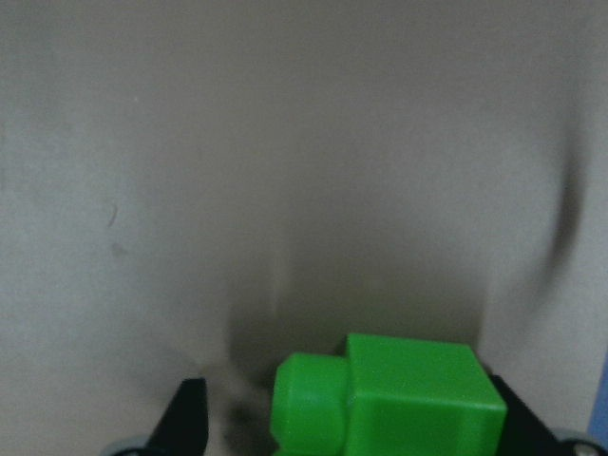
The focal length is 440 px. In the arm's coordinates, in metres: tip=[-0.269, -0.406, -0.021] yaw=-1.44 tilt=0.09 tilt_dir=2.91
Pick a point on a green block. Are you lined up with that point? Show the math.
Green block: pixel (400, 396)
Spot straight below the gripper: (338, 387)
Error right in the picture: about 0.014 m
Error up in the picture: about 0.024 m (measured parallel to the ground, though from here the point appears below the landing spot)
Picture right, in the arm's axes = (cos(yaw), sin(yaw)) = (cos(-1.44), sin(-1.44)) = (0.130, -0.991)
Picture up, in the arm's axes = (-sin(yaw), cos(yaw)) = (0.991, 0.130)
Move = error right * picture right + error up * picture up = 0.014 * (0.130, -0.991) + 0.024 * (0.991, 0.130) = (0.026, -0.011) m
Goal = tip + move = (-0.269, -0.406) + (0.026, -0.011) = (-0.243, -0.417) m
Distance to move = sqrt(0.026^2 + (-0.011)^2) = 0.028 m
Lined up (within 0.02 m)? 0.028 >= 0.02, so no
